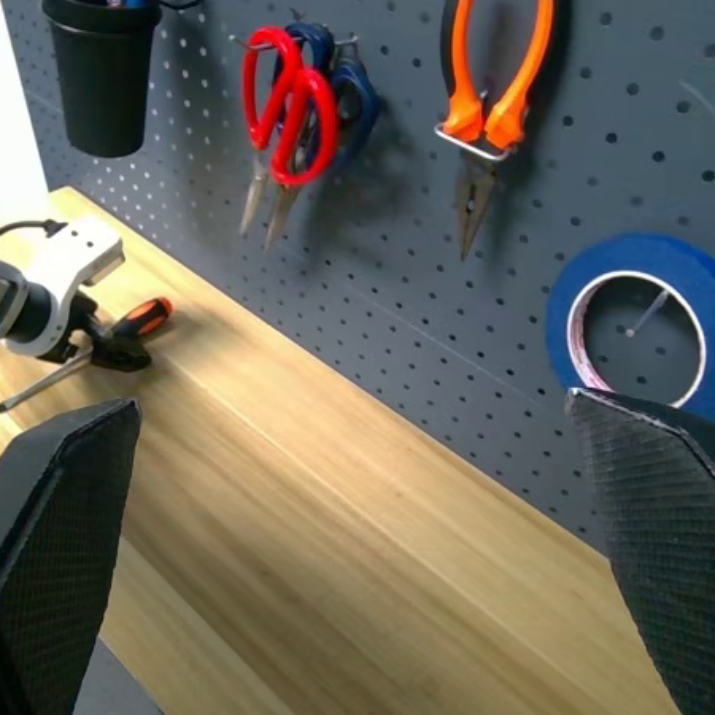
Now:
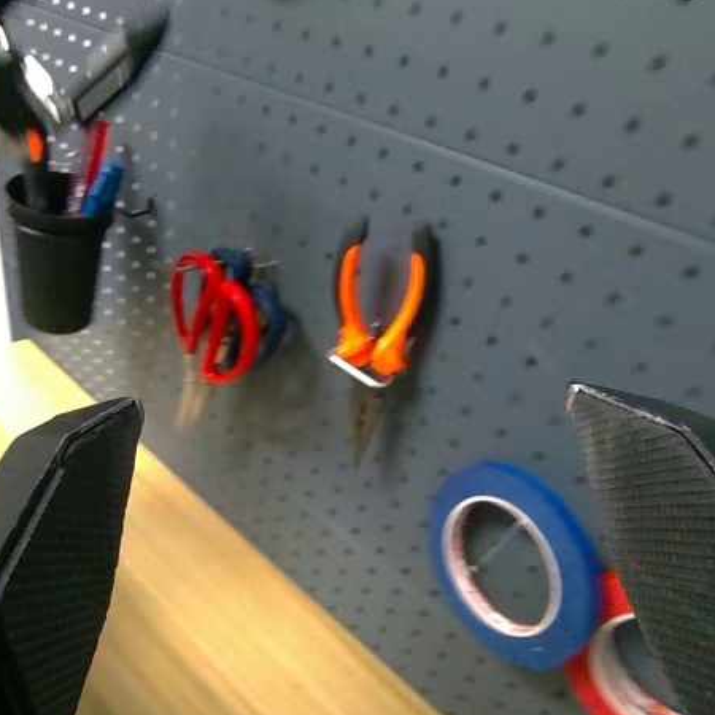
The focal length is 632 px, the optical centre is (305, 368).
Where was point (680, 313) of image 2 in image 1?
out of view
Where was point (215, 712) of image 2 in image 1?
[322, 522]
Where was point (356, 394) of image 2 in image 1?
[464, 178]
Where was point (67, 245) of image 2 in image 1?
[113, 44]
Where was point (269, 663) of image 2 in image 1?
[367, 476]
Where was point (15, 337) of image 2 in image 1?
[52, 186]
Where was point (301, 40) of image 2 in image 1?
out of view
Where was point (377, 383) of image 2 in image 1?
[493, 157]
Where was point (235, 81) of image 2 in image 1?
out of view
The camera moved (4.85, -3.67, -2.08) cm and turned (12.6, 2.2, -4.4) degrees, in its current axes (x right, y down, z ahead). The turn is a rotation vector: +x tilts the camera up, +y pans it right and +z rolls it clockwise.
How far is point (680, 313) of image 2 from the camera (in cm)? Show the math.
Match in image 1: out of view, so can't triangulate
Estimated depth ≈ 27.5 cm
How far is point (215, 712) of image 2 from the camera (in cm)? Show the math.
Match in image 1: (322, 522)
Lens distortion: small
With the camera's turn undone = (322, 522) rotated by (-12.6, -2.2, 4.4) degrees = (280, 680)
Disparity in x = 280 - 215 = 65 px
Pixels from centre = 280 - 305 = -25 px
Depth = (focal length * move right - pixels from centre * move ahead) / disparity = (632 * 4.85 - (-25) * (-2.08)) / 65 = (3065.2 - 52) / 65 = 3013.2 / 65 = 46.4 cm
